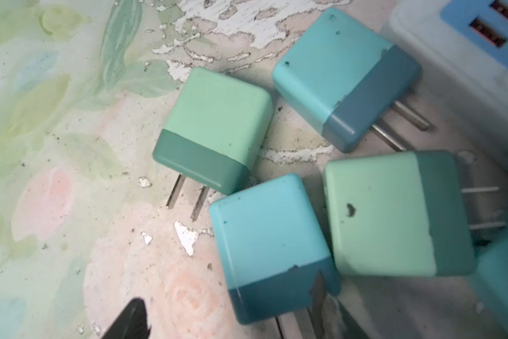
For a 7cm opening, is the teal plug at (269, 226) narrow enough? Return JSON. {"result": true}
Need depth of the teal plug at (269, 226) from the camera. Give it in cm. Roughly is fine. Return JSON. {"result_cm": 12}
